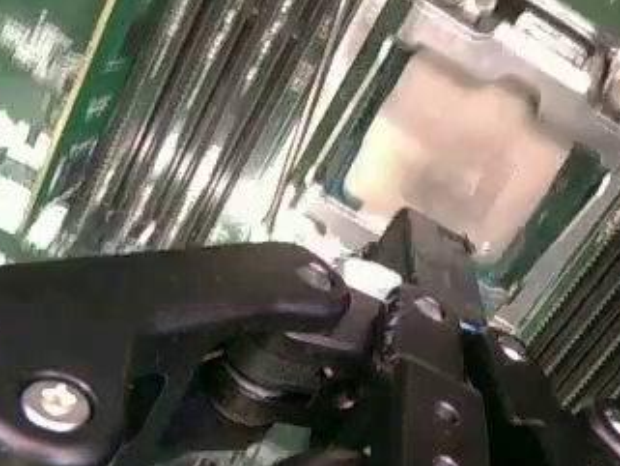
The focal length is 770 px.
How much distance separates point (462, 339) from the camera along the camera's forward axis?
0.426ft

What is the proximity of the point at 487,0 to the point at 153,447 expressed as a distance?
0.398 feet

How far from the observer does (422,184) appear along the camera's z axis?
0.184 meters

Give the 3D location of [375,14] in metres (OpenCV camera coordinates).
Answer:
(0.015, -0.049, 0.177)

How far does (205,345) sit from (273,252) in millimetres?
22

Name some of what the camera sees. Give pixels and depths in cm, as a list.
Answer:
- cpu (478,147): 17.9 cm
- socket (526,28): 17.1 cm

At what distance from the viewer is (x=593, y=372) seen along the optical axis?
0.202 meters

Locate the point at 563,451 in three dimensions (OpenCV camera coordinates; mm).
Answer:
(33, 28, 94)

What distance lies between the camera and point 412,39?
0.568ft

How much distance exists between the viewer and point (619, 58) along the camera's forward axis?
0.562 feet

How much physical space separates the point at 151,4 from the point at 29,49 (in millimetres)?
39

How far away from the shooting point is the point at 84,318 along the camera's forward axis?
0.082 metres

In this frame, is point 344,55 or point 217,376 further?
point 344,55

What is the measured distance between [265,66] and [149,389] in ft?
0.349

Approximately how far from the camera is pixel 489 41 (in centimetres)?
17.2

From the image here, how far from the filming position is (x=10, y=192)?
206mm

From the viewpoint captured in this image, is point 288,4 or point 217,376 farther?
point 288,4

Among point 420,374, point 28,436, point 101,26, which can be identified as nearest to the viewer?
point 28,436
